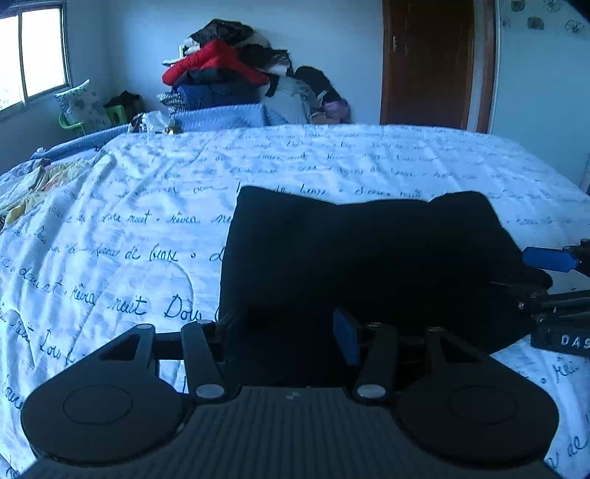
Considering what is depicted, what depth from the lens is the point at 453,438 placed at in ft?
0.13

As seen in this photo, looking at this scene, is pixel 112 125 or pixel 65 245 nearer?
pixel 65 245

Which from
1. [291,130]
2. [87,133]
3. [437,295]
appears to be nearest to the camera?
[437,295]

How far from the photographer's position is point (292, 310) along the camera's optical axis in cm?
18.1

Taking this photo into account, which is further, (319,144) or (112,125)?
(112,125)

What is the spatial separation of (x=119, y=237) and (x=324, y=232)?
24.2cm

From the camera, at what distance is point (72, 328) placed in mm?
183

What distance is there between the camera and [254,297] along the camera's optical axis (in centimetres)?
19.0

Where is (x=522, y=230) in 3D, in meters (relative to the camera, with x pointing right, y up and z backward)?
(0.295, 0.023, -0.261)

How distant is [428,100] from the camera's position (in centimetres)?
199.1

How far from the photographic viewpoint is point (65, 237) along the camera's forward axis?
29.1 centimetres

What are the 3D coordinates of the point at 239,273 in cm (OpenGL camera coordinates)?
(-4.0, -1.9, -20.7)

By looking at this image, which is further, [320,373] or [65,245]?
[65,245]

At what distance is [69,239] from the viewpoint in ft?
0.94

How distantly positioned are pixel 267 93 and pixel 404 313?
213.5 cm

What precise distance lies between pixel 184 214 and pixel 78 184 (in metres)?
0.33

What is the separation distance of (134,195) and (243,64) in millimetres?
1856

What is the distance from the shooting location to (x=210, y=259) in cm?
25.1

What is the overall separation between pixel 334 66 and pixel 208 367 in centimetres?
257.9

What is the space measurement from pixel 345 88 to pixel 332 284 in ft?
8.15

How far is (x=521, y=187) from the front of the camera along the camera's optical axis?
1.148ft

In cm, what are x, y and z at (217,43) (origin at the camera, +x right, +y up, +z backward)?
(-53.7, 148.0, -152.8)

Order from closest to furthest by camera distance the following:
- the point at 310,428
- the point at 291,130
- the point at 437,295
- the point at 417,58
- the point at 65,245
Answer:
the point at 310,428, the point at 437,295, the point at 65,245, the point at 291,130, the point at 417,58
